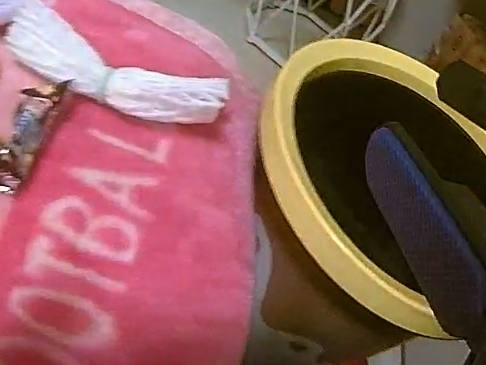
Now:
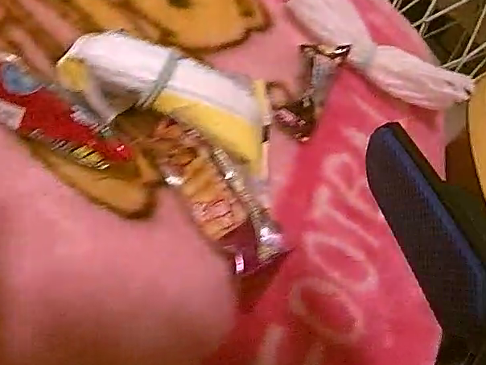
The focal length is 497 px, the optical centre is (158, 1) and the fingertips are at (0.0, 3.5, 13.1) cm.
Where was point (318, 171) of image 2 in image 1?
[34, 221]
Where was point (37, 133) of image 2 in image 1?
out of view
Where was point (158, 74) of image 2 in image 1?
out of view
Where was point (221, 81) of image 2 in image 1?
out of view
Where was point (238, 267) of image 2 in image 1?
out of view
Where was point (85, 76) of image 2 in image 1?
out of view
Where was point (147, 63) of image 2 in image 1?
out of view
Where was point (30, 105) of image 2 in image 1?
out of view
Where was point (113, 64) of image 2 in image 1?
out of view
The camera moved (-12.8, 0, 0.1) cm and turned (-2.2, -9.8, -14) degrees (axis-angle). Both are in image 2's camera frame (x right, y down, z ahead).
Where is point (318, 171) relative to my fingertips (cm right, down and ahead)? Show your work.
In image 1: (34, 221)
Lens distortion: too large to triangulate
Depth by eye ~ 23.5 cm
Right of the camera ~ 8.2 cm
Down from the camera ~ 8.7 cm
From the fingertips = (right, down, depth) - fingertips = (8.2, 8.7, 23.5) - (0.0, 3.5, 13.1) = (8.2, 5.2, 10.4) cm
Between the fingers? no
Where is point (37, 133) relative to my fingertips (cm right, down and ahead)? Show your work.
In image 1: out of view, so can't triangulate
Depth by eye ~ 17.4 cm
Right of the camera ~ -4.5 cm
Down from the camera ~ 4.8 cm
From the fingertips = (right, down, depth) - fingertips = (-4.5, 4.8, 17.4) - (0.0, 3.5, 13.1) = (-4.5, 1.3, 4.3) cm
Between the fingers? no
